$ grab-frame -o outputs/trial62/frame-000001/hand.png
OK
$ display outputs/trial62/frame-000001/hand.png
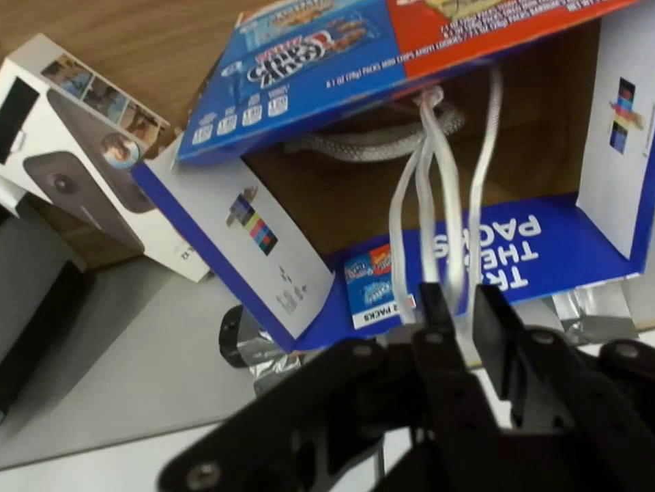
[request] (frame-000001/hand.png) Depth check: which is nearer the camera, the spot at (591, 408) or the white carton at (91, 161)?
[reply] the spot at (591, 408)
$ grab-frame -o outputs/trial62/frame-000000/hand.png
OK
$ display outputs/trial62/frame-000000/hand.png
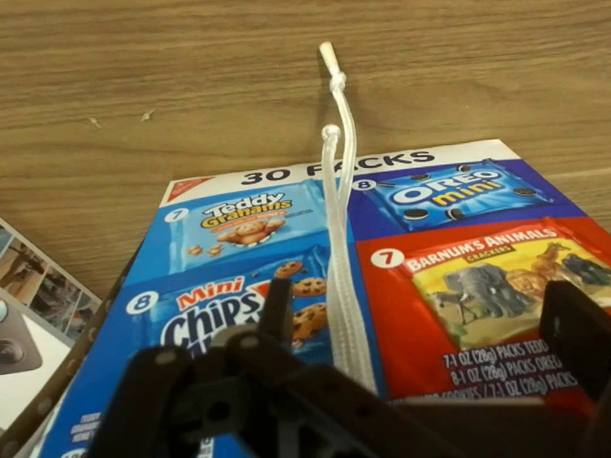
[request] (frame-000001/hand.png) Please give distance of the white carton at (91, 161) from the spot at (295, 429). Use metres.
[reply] 0.428 meters
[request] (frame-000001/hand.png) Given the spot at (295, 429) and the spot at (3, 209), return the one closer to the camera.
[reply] the spot at (295, 429)
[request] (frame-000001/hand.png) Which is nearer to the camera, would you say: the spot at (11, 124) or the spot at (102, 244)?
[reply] the spot at (11, 124)
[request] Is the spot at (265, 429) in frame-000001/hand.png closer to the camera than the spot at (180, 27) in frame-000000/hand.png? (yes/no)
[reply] yes
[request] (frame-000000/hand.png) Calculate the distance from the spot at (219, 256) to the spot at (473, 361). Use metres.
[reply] 0.130 meters
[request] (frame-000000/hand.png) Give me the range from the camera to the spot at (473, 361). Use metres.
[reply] 0.152 meters
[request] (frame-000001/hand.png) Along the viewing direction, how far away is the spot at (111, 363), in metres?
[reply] 0.504 meters
